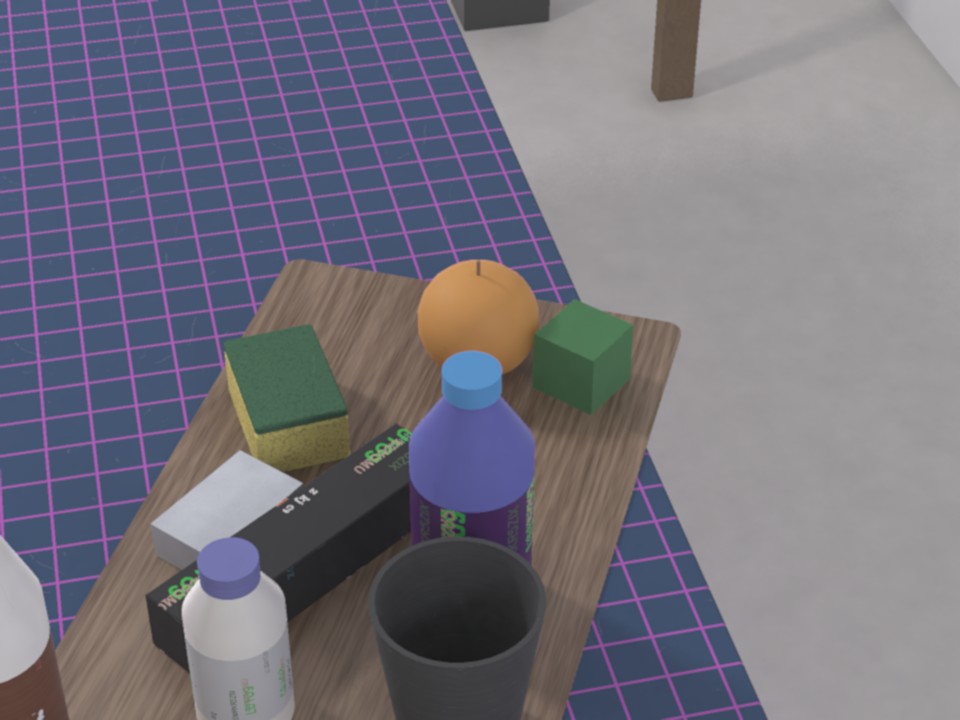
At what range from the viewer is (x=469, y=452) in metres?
0.949

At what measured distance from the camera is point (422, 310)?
3.846ft

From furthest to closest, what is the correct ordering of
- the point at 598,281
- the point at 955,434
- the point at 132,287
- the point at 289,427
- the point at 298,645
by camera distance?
1. the point at 598,281
2. the point at 955,434
3. the point at 132,287
4. the point at 289,427
5. the point at 298,645

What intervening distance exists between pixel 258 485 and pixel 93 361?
189 mm

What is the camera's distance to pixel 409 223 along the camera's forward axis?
4.365ft

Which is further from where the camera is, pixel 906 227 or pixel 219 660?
pixel 906 227

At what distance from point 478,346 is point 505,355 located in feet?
0.063

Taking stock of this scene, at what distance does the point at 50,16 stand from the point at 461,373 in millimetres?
759

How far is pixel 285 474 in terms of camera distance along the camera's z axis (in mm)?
1094

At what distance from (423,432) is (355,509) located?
0.339 ft

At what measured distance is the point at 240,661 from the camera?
0.931m

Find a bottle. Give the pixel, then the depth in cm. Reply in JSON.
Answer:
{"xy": [237, 637], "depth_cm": 92.3}

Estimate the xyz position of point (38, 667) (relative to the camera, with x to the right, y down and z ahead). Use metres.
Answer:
(-0.203, 0.141, 0.869)

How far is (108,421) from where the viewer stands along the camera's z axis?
1.168 m

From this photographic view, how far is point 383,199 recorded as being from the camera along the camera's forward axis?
1.353 meters

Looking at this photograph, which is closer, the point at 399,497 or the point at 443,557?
the point at 443,557

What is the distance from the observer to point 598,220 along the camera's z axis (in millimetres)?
2959

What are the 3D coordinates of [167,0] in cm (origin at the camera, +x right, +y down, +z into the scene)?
(-26.1, -30.0, 157.5)

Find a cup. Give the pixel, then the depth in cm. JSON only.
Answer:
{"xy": [457, 624], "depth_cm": 97.6}
